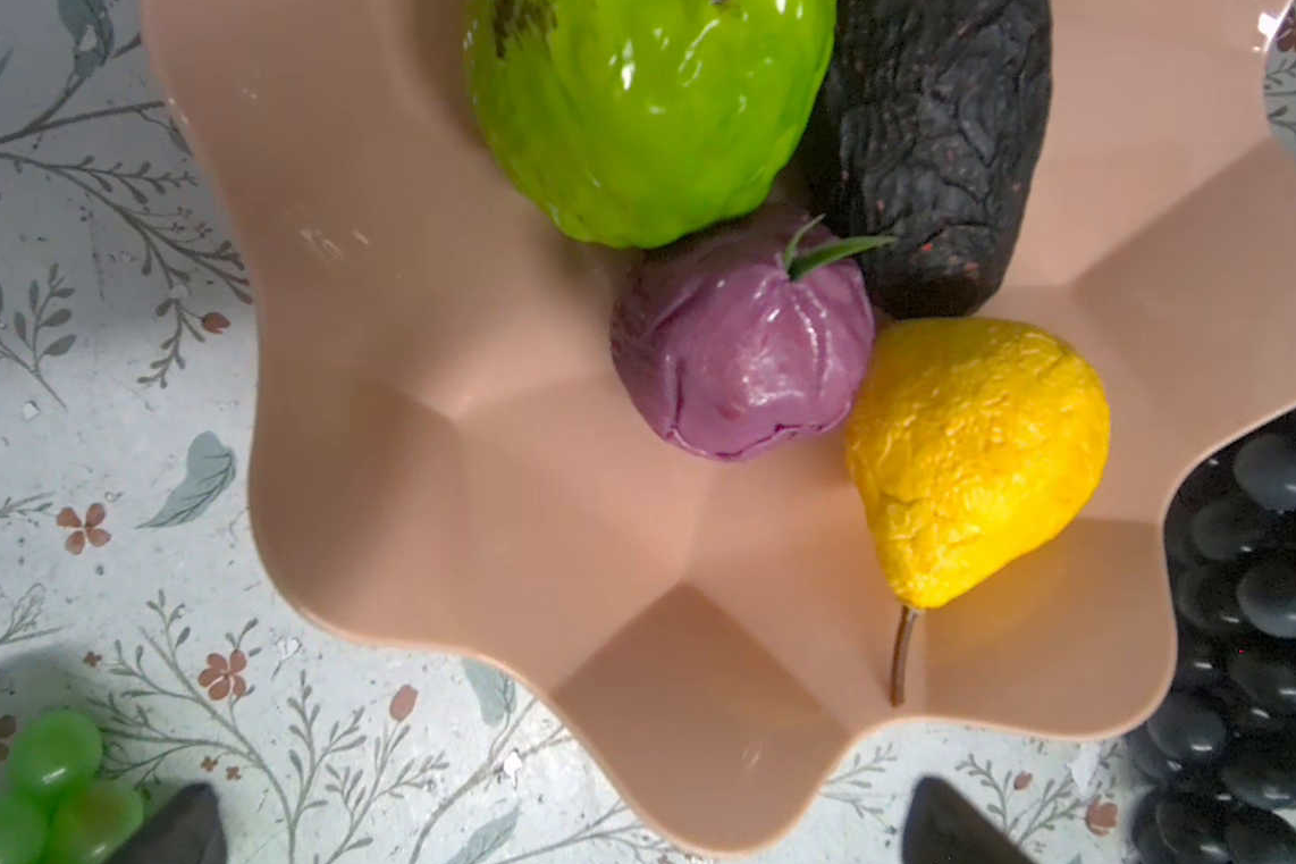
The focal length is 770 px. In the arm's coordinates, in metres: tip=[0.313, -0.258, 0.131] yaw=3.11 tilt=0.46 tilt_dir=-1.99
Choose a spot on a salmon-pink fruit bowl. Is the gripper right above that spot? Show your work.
Salmon-pink fruit bowl: at (479, 512)
Where the gripper would land: (500, 629)
Offset right in the picture ≈ -0.003 m
Offset up in the picture ≈ 0.020 m
Picture right, in the arm's axes = (cos(yaw), sin(yaw)) = (cos(3.11), sin(3.11)) = (-1.000, 0.032)
Picture up, in the arm's axes = (-sin(yaw), cos(yaw)) = (-0.032, -1.000)
Move = offset right × picture right + offset up × picture up = -0.003 × (-1.000, 0.032) + 0.020 × (-0.032, -1.000) = (0.002, -0.020) m
New position = tip + move = (0.313, -0.258) + (0.002, -0.020) = (0.315, -0.278) m
Distance to move = √(0.002² + (-0.020)²) = 0.02010 m
Lined up (within 0.02 m)? 0.02010 ≥ 0.02, so no
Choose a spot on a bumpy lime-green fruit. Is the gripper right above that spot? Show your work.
Bumpy lime-green fruit: at (653, 6)
Where the gripper would land: (500, 629)
Offset right in the picture ≈ 0.023 m
Offset up in the picture ≈ 0.108 m
Picture right, in the arm's axes = (cos(yaw), sin(yaw)) = (cos(3.11), sin(3.11)) = (-1.000, 0.032)
Picture up, in the arm's axes = (-sin(yaw), cos(yaw)) = (-0.032, -1.000)
Move = offset right × picture right + offset up × picture up = 0.023 × (-1.000, 0.032) + 0.108 × (-0.032, -1.000) = (-0.026, -0.107) m
New position = tip + move = (0.313, -0.258) + (-0.026, -0.107) = (0.287, -0.365) m
Distance to move = √((-0.026)² + (-0.107)²) = 0.110 m
Lined up (within 0.02 m)? 0.110 ≥ 0.02, so no
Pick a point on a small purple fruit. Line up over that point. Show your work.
Small purple fruit: at (743, 323)
Where the gripper would land: (500, 629)
Offset right in the picture ≈ 0.049 m
Offset up in the picture ≈ 0.060 m
Picture right, in the arm's axes = (cos(yaw), sin(yaw)) = (cos(3.11), sin(3.11)) = (-1.000, 0.032)
Picture up, in the arm's axes = (-sin(yaw), cos(yaw)) = (-0.032, -1.000)
Move = offset right × picture right + offset up × picture up = 0.049 × (-1.000, 0.032) + 0.060 × (-0.032, -1.000) = (-0.051, -0.058) m
New position = tip + move = (0.313, -0.258) + (-0.051, -0.058) = (0.262, -0.316) m
Distance to move = √((-0.051)² + (-0.058)²) = 0.077 m
Lined up before the move (within 0.02 m)? 0.077 ≥ 0.02, so no
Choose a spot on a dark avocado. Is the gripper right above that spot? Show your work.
Dark avocado: at (917, 152)
Where the gripper would land: (500, 629)
Offset right in the picture ≈ 0.089 m
Offset up in the picture ≈ 0.093 m
Picture right, in the arm's axes = (cos(yaw), sin(yaw)) = (cos(3.11), sin(3.11)) = (-1.000, 0.032)
Picture up, in the arm's axes = (-sin(yaw), cos(yaw)) = (-0.032, -1.000)
Move = offset right × picture right + offset up × picture up = 0.089 × (-1.000, 0.032) + 0.093 × (-0.032, -1.000) = (-0.092, -0.090) m
New position = tip + move = (0.313, -0.258) + (-0.092, -0.090) = (0.221, -0.348) m
Distance to move = √((-0.092)² + (-0.090)²) = 0.129 m
Lined up (within 0.02 m)? 0.129 ≥ 0.02, so no
